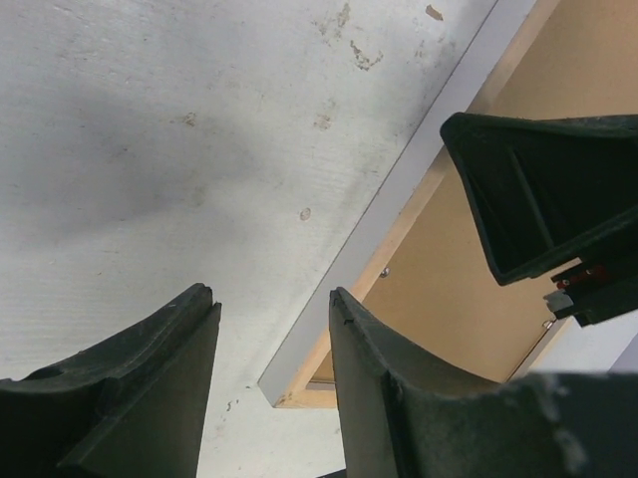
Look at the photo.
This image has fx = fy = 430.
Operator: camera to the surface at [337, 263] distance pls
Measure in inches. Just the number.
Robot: 9.7
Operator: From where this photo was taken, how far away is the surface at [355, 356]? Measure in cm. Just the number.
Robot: 9.0
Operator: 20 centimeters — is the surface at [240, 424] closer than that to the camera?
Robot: No.
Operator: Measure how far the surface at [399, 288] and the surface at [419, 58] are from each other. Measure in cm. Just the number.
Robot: 13.8
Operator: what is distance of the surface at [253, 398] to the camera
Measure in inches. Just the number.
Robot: 10.6
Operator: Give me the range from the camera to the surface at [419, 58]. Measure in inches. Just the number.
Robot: 8.3
